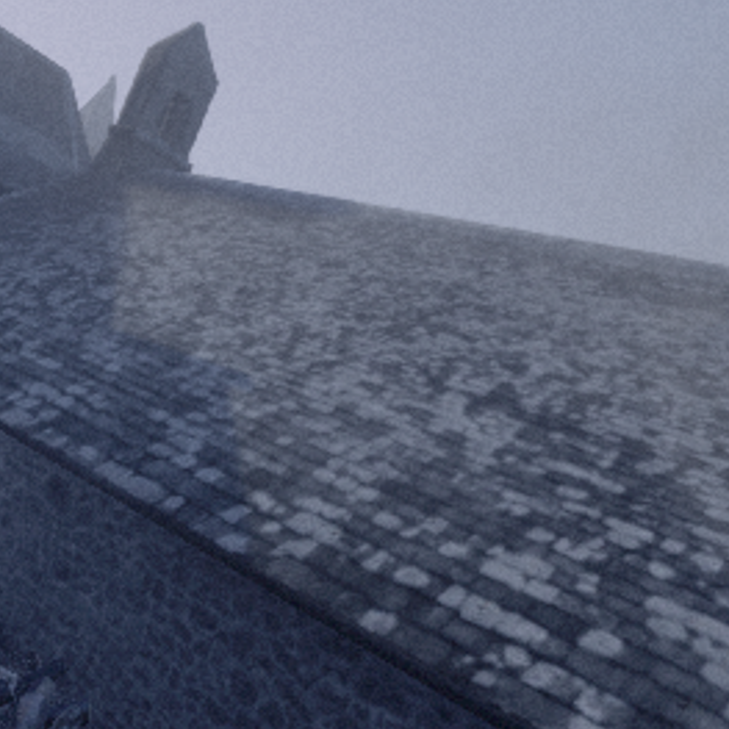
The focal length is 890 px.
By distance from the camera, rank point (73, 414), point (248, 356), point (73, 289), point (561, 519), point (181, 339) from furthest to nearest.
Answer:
point (73, 289) > point (181, 339) > point (248, 356) > point (73, 414) > point (561, 519)

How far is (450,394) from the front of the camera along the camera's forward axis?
11388 millimetres

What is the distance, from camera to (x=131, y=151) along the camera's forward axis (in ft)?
76.9

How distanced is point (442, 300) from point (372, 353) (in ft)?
6.86

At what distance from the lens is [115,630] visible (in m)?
9.94

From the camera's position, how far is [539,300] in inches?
548

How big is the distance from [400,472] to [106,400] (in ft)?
15.7

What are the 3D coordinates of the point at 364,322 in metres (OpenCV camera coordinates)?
(0.02, -0.58, 13.72)

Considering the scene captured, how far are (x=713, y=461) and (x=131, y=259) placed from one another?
12018 mm

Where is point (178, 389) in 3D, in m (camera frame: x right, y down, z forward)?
(-2.57, 0.40, 12.44)

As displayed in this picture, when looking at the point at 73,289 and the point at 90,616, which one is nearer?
the point at 90,616

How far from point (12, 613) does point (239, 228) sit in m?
9.73

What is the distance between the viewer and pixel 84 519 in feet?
35.7

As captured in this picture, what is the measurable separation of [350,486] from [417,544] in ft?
4.36

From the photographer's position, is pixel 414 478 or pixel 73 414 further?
pixel 73 414

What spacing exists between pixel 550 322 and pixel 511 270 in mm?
2302

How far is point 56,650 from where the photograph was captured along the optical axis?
34.3ft

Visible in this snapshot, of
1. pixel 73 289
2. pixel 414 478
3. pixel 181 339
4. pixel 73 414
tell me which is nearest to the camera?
pixel 414 478

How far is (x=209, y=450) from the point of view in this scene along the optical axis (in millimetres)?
10881

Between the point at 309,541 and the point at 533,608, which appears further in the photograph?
the point at 309,541

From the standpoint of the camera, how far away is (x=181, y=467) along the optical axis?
10.6 metres

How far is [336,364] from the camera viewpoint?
12.5 m

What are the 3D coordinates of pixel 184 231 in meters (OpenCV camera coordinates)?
(-3.70, -2.67, 18.78)
